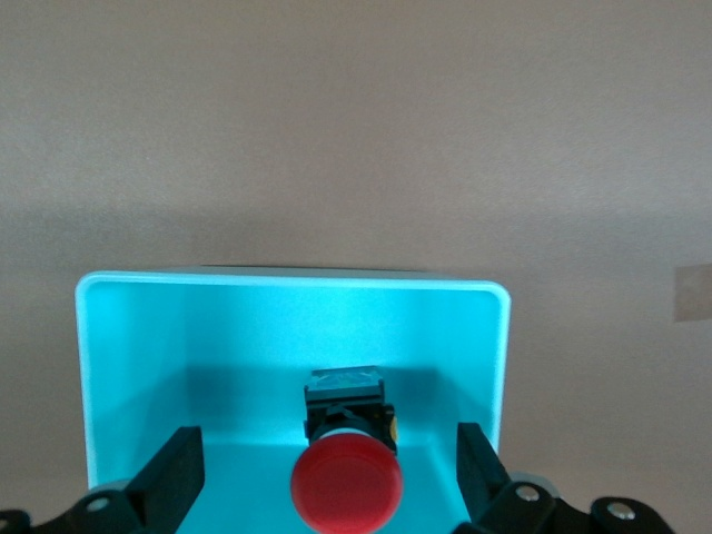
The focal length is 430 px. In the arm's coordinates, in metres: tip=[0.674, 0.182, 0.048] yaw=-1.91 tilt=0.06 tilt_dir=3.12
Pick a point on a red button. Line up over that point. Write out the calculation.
Red button: pixel (347, 478)
Spot straight below the gripper: (332, 434)
Error right in the picture ~ 0.006 m
Error up in the picture ~ -0.001 m
Picture right, in the arm's axes = (cos(yaw), sin(yaw)) = (cos(-1.91), sin(-1.91)) = (-0.333, -0.943)
Picture up, in the arm's axes = (-sin(yaw), cos(yaw)) = (0.943, -0.333)
Move = error right * picture right + error up * picture up = 0.006 * (-0.333, -0.943) + (-0.001) * (0.943, -0.333) = (-0.003, -0.005) m
New position = tip + move = (0.674, 0.182) + (-0.003, -0.005) = (0.671, 0.177) m
Distance to move = sqrt((-0.003)**2 + (-0.005)**2) = 0.006 m
Lined up to begin with (within 0.02 m)? 0.006 < 0.02, so yes
